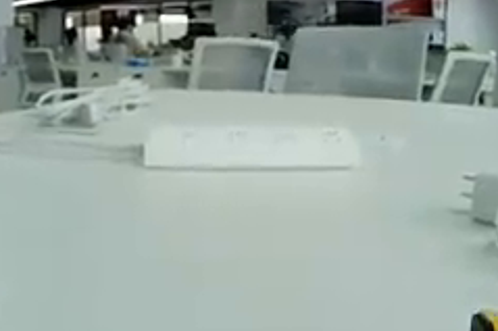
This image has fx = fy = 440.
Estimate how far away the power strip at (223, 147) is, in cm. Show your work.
Physical span ≈ 20.6 cm
Opposite edges: (142, 147), (359, 147)
Span in pixels = 359 - 142 = 217 px
Distance = focal length * physical span / span in pixels = 440 * 20.6 / 217 = 41.8 cm
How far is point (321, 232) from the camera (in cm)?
26.3
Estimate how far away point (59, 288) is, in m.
0.189
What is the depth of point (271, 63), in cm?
217.0
